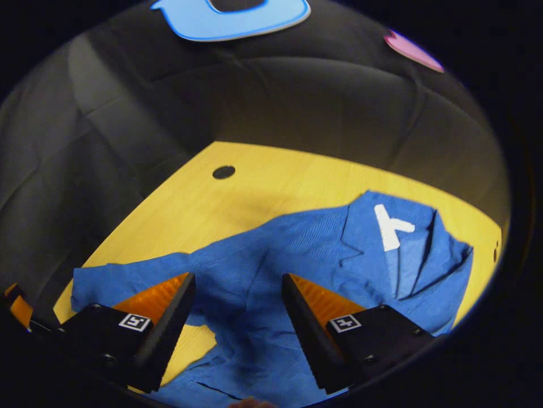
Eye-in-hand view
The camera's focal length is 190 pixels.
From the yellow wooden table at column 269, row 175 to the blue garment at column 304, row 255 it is 206mm.
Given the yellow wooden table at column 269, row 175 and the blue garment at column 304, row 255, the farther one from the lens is the yellow wooden table.
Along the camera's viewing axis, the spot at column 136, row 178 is 546mm out.
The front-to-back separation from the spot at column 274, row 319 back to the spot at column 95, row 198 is 296mm.
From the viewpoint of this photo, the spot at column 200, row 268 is 221mm away.
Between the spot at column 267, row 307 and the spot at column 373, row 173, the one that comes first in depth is the spot at column 267, row 307.
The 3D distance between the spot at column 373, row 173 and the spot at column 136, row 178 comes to 763mm.
